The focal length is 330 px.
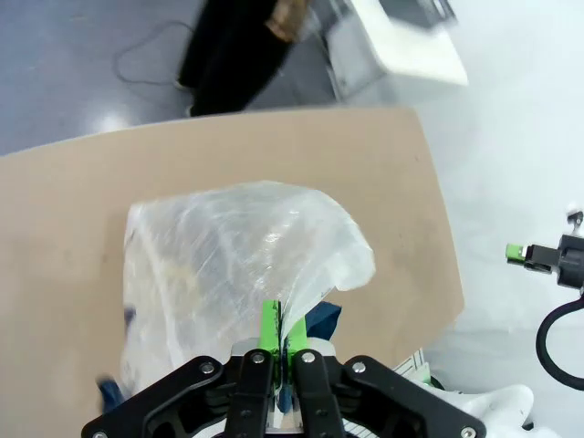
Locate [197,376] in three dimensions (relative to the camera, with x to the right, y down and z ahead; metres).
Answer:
(-0.029, 0.047, 0.093)

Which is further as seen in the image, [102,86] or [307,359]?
[102,86]

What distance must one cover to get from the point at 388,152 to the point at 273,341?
70.5 centimetres

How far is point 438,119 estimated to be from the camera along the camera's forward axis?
130.0 centimetres

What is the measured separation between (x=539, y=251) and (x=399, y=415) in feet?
1.78

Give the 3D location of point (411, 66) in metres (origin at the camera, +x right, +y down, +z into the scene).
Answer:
(0.376, -0.492, 0.910)

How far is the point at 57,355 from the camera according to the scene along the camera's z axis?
1.186 feet

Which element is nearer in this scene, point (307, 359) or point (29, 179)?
point (307, 359)

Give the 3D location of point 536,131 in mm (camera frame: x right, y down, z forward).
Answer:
(909, -342, 964)

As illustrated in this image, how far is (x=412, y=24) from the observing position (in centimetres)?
99.0

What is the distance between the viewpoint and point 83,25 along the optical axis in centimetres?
122.0

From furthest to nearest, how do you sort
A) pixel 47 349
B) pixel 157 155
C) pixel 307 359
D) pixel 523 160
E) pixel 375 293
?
pixel 523 160
pixel 375 293
pixel 157 155
pixel 47 349
pixel 307 359

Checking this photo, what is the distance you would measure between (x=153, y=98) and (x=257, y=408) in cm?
158.1

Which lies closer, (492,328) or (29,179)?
(29,179)

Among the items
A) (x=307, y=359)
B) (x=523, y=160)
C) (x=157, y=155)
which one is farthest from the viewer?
(x=523, y=160)

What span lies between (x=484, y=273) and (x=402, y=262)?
2.680 feet

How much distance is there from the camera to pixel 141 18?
138.8 centimetres

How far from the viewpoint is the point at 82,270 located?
1.326 ft

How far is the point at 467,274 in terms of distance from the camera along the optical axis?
4.402 feet

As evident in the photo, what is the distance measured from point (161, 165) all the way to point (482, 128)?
47.54 inches

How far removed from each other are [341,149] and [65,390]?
2.182ft

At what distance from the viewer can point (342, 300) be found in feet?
2.02

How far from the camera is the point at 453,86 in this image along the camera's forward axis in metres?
1.19
